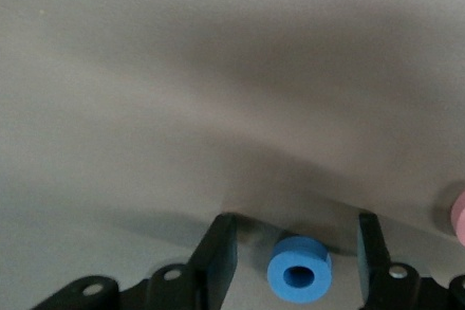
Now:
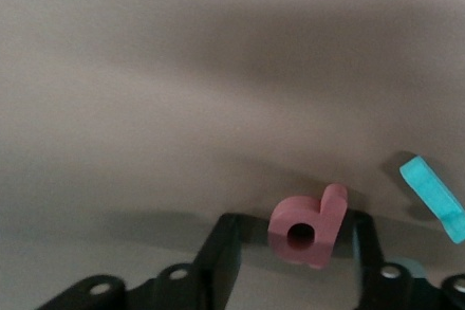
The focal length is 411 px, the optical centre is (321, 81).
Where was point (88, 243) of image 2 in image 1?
[256, 214]
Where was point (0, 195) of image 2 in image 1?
[177, 155]
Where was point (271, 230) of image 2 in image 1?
[462, 216]
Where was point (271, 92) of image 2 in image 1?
out of view
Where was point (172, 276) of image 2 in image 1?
on the gripper
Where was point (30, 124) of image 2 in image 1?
[226, 83]
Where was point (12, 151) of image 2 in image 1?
[200, 110]
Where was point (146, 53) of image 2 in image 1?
[368, 19]
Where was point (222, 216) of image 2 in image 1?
moved
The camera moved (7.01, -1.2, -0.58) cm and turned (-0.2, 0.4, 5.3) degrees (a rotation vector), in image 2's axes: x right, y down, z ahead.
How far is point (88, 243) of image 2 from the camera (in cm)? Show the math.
In image 1: (256, 214)
Lens distortion: small
Without the rotation = (256, 214) rotated by (0.2, -0.4, -5.3) degrees = (266, 218)
Disparity in x = 266 − 88 = 178 px
Pixels from centre = 266 − 321 = -55 px
Depth = (focal length × move right − pixels from centre × move ahead) / disparity = (411 × 7.01 − (-55) × (-0.58)) / 178 = (2881.11 − 31.9) / 178 = 2849.21 / 178 = 16.0 cm
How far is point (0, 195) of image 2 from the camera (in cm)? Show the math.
In image 1: (177, 155)
Lens distortion: small
Without the rotation = (177, 155) rotated by (0.2, -0.4, -5.3) degrees = (181, 167)
Disparity in x = 181 − 0 = 181 px
Pixels from centre = 181 − 321 = -140 px
Depth = (focal length × move right − pixels from centre × move ahead) / disparity = (411 × 7.01 − (-140) × (-0.58)) / 181 = (2881.11 − 81.2) / 181 = 2799.91 / 181 = 15.5 cm
